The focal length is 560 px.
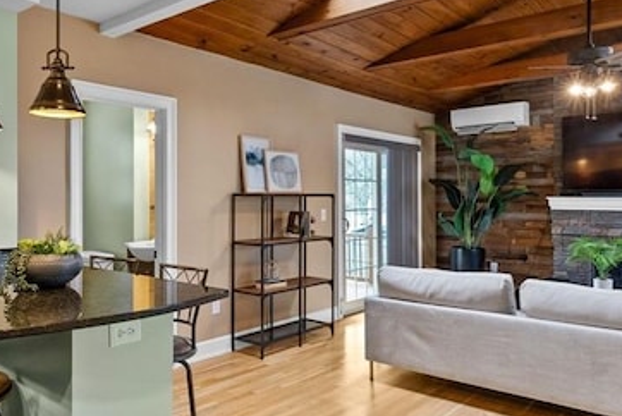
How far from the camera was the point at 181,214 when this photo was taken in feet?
13.8

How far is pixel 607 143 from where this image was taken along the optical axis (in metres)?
6.31

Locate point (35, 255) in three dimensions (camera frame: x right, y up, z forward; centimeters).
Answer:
(-110, -19, 219)

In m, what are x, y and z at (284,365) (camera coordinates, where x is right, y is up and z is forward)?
(-0.21, -1.17, 4.20)

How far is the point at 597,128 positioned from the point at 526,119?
0.79m

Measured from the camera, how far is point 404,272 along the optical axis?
12.4ft

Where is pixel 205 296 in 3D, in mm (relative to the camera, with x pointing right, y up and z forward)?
(-380, -315, 1996)

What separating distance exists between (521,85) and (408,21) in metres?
2.75

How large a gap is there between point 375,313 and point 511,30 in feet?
8.67

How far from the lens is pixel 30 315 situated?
1.73 m

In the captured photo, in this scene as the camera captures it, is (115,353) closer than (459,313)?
Yes

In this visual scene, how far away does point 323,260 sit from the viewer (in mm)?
5703

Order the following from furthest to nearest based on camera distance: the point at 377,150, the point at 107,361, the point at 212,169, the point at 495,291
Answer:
the point at 377,150 > the point at 212,169 > the point at 495,291 > the point at 107,361

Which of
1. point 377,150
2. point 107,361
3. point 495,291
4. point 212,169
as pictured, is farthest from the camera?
point 377,150

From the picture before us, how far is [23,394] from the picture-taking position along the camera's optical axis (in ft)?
6.74

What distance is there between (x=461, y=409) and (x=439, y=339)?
42 cm

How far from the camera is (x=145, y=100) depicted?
13.0 feet

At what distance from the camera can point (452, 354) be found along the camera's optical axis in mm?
3506

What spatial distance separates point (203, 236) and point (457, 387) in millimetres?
2139

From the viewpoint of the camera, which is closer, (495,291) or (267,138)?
(495,291)

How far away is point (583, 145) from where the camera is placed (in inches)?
255

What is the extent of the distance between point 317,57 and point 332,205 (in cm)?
151

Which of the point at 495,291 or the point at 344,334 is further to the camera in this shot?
the point at 344,334
